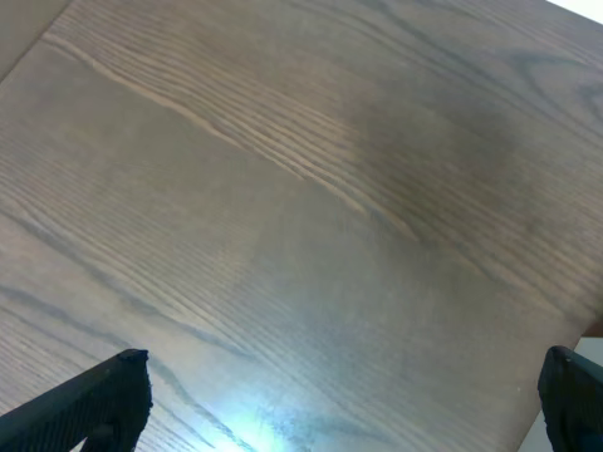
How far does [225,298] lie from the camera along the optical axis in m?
0.418

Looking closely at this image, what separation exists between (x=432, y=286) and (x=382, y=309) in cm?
5.6

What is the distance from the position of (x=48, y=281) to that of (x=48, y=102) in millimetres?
211

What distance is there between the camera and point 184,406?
397 millimetres

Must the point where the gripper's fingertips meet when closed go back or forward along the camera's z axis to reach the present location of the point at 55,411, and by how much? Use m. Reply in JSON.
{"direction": "back", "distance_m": 0.022}

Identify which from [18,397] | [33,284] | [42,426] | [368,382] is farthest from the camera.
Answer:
[33,284]

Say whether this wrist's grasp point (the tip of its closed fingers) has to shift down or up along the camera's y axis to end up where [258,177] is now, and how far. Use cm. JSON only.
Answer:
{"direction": "up", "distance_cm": 8.6}

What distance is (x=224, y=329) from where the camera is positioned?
411 millimetres

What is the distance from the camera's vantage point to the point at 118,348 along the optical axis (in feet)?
1.364

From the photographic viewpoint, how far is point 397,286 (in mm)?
405

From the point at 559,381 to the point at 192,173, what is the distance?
0.424 m

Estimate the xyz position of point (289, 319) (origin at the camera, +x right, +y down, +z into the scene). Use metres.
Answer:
(-0.011, 0.093, 0.407)

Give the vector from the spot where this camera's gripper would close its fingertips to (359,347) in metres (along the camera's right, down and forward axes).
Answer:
(0.050, 0.085, 0.300)

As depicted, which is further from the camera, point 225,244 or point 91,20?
point 91,20

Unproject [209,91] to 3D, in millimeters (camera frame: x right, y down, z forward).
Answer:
(-105, -156, 481)

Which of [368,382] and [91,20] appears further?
[91,20]

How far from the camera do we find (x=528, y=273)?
39.6cm

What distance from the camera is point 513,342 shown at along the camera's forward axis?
38.1cm

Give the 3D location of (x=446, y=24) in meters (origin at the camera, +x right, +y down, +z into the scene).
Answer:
(0.176, -0.244, 0.477)

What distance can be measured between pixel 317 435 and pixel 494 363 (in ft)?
0.598

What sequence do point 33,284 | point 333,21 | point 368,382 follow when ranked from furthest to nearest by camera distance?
point 333,21 > point 33,284 > point 368,382

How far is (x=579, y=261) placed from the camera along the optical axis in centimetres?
39.4

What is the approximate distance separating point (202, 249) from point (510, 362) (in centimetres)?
32.7

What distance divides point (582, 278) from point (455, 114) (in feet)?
0.717

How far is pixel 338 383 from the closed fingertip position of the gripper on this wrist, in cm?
31.7

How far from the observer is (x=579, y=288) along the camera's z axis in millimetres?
387

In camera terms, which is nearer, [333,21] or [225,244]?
[225,244]
